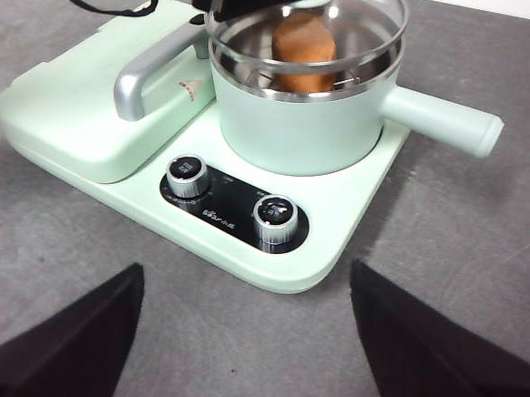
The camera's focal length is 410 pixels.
Horizontal and vertical move so the jaws point at the orange-brown potato located at (304,46)? Tell me briefly. -> I'd say 4.7 cm right and 5.0 cm up.
Given the gripper's current pointing direction, how far ahead of the fingertips is the orange-brown potato located at (304,46)? Tell me briefly. -> 24.6 cm.
